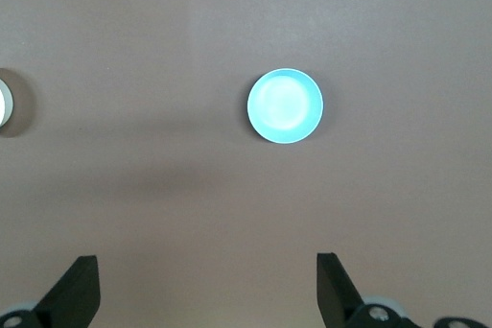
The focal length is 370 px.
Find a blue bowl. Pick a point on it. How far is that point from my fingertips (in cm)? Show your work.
Where the fingertips would meet: pixel (208, 260), depth ~ 16.4 cm
Blue bowl: pixel (284, 102), depth ~ 62.9 cm
Ahead = object depth - fingertip depth = 62.9 - 16.4 = 46.5 cm
Right of the fingertips ~ 9.8 cm
Down from the fingertips ~ -9.9 cm
Total distance = sqrt(ahead**2 + right**2 + down**2) = sqrt(46.5**2 + 9.8**2 + (-9.9)**2) = 48.5 cm
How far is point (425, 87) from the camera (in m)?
0.63
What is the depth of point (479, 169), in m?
0.65
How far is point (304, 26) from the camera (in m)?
0.62
